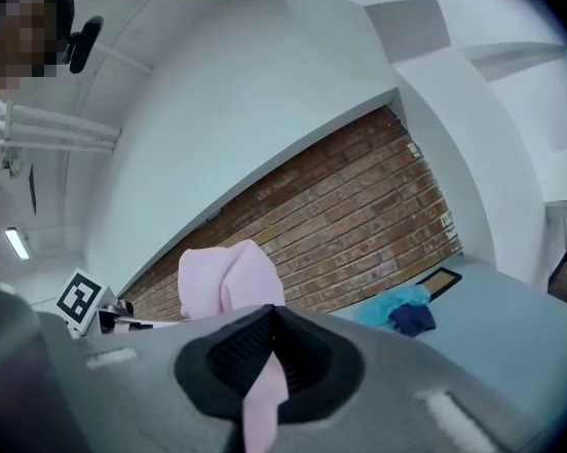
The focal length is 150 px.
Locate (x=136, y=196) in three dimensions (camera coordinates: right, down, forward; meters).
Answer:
(-1.051, -0.220, 0.829)

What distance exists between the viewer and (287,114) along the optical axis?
0.496 metres

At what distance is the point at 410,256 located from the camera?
53.1cm

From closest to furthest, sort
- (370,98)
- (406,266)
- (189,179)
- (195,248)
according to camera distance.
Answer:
(370,98) → (406,266) → (189,179) → (195,248)

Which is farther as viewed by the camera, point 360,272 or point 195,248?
point 195,248

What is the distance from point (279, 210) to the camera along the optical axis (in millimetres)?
676

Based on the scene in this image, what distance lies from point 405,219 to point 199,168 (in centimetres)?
89.4

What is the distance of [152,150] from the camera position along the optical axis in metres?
0.743

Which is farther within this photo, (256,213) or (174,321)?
(174,321)

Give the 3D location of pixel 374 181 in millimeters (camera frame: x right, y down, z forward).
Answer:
(358, -176, 557)

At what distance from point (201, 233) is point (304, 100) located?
0.820 m

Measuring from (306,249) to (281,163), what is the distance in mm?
370

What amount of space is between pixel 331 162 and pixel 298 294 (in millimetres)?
588

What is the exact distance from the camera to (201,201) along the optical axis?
2.070 feet

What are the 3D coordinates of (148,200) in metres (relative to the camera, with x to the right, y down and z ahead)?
(-0.852, -0.167, 0.773)

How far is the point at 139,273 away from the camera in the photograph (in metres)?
0.955

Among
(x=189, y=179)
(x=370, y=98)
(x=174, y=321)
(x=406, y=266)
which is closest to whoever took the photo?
(x=370, y=98)

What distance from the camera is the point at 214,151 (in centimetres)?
59.5

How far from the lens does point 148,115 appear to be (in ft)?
2.498

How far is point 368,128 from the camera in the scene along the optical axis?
54.2 cm

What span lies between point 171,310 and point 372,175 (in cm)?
161.8

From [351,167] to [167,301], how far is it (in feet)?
5.042
